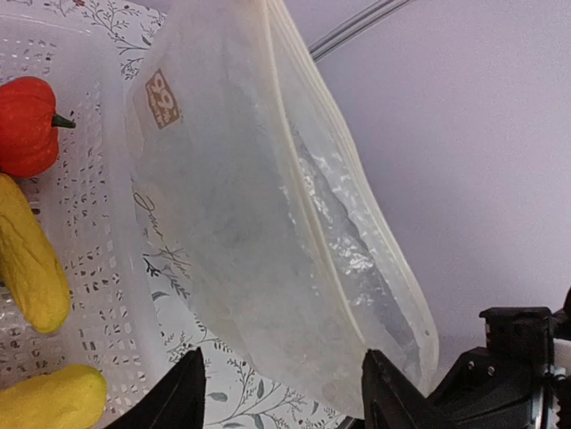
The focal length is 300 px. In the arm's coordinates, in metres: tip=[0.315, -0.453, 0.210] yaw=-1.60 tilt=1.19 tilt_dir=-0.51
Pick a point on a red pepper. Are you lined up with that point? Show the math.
Red pepper: pixel (30, 121)
Where the gripper would land if lowered straight down: (154, 358)
Offset right in the picture ≈ -0.120 m
Offset up in the picture ≈ 0.128 m
Picture right, in the arm's axes = (cos(yaw), sin(yaw)) = (cos(-1.60), sin(-1.60)) = (-0.029, -1.000)
Picture up, in the arm's axes = (-sin(yaw), cos(yaw)) = (1.000, -0.029)
Move = offset right · picture right + offset up · picture up = -0.120 · (-0.029, -1.000) + 0.128 · (1.000, -0.029) = (0.131, 0.116) m
Target = tip + move = (0.315, -0.453) + (0.131, 0.116) = (0.446, -0.337) m
Distance to move = √(0.131² + 0.116²) = 0.175 m
Lined up (within 0.02 m)? 0.175 ≥ 0.02, so no
